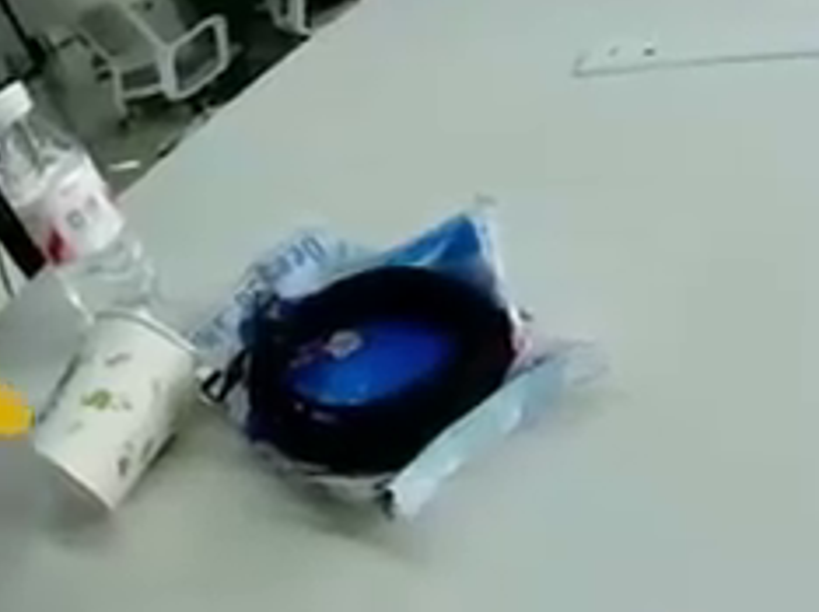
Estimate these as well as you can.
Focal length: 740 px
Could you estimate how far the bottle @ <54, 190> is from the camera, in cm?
40.8 centimetres.

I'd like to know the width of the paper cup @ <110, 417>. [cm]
5.5 centimetres.

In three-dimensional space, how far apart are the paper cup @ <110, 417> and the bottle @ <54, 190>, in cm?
17.0 centimetres.

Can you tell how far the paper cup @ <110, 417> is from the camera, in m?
0.312 metres.

